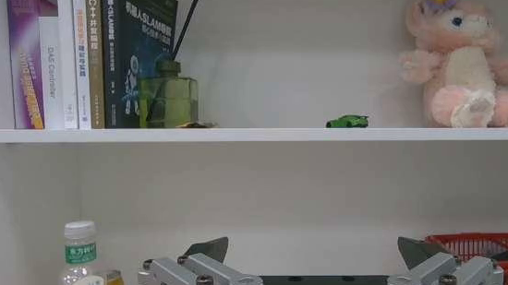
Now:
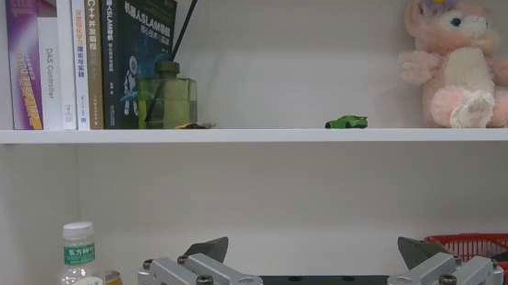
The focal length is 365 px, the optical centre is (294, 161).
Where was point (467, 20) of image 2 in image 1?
[468, 20]
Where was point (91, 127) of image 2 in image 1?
[92, 127]
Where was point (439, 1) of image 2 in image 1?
[439, 0]
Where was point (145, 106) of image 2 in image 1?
[146, 105]
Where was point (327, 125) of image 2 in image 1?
[328, 125]
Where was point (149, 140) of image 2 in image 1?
[150, 139]
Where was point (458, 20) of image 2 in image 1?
[459, 20]
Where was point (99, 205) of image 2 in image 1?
[100, 204]
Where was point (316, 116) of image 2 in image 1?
[317, 116]
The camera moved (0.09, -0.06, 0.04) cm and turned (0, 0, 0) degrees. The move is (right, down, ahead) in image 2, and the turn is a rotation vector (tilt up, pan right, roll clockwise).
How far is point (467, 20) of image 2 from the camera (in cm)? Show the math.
In image 1: (468, 20)
Lens distortion: small
Without the rotation = (468, 20) rotated by (0, 0, 0) degrees = (468, 20)
Parallax in x = 468 - 467 = 1 px, too small to triangulate
Depth: about 66.7 cm
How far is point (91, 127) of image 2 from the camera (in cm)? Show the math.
In image 1: (92, 127)
Lens distortion: small
Without the rotation = (92, 127) rotated by (0, 0, 0) degrees = (92, 127)
Parallax in x = 92 - 91 = 1 px, too small to triangulate
Depth: about 55.3 cm
